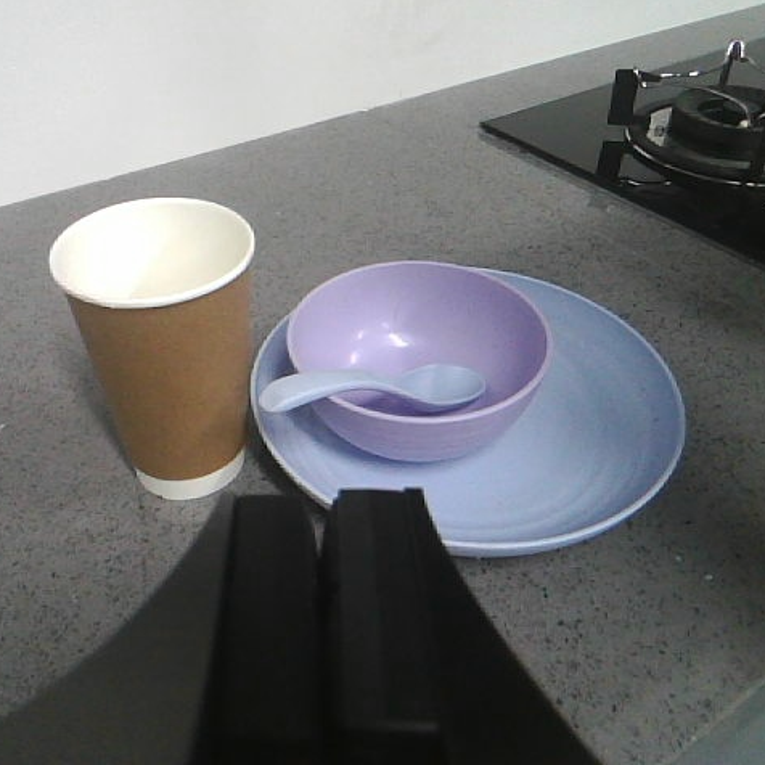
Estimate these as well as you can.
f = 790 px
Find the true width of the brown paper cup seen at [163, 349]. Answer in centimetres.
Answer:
7.4
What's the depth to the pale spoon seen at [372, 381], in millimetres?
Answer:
389
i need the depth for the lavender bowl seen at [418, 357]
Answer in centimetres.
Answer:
47.2
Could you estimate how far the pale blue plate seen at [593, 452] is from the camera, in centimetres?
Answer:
41.6
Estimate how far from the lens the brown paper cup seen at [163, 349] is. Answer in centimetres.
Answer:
33.5
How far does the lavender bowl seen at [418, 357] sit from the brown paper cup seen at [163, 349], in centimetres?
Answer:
18.6
